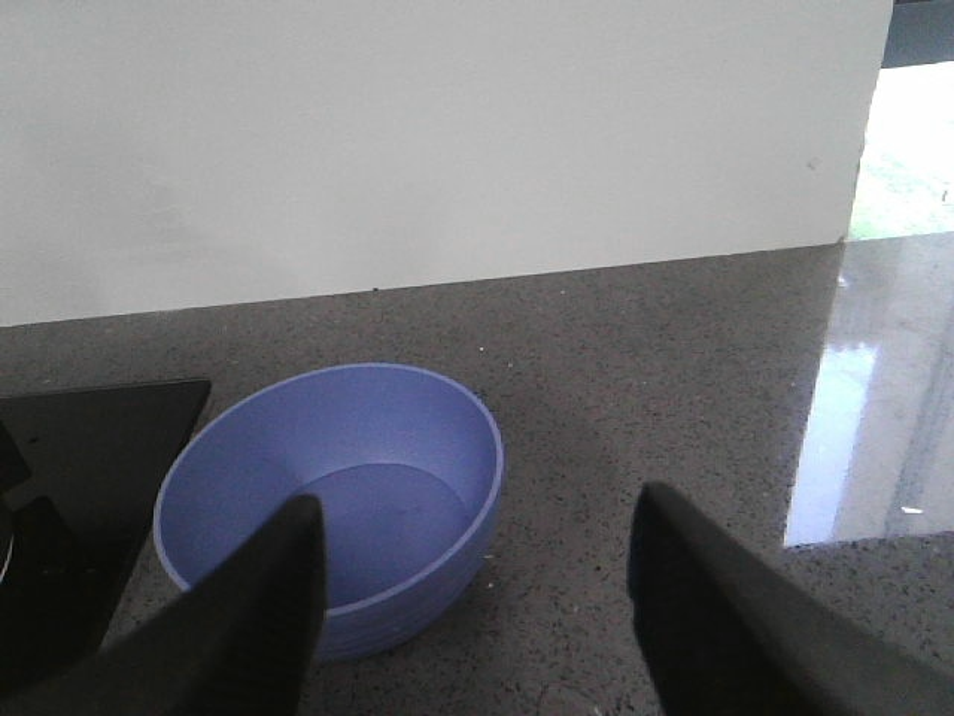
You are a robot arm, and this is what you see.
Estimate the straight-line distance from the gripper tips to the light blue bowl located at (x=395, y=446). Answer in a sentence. Right now, the light blue bowl located at (x=395, y=446) is 288 mm from the gripper tips.
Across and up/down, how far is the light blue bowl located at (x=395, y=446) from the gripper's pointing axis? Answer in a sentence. It's 45 mm to the left and 123 mm down in the gripper's frame.
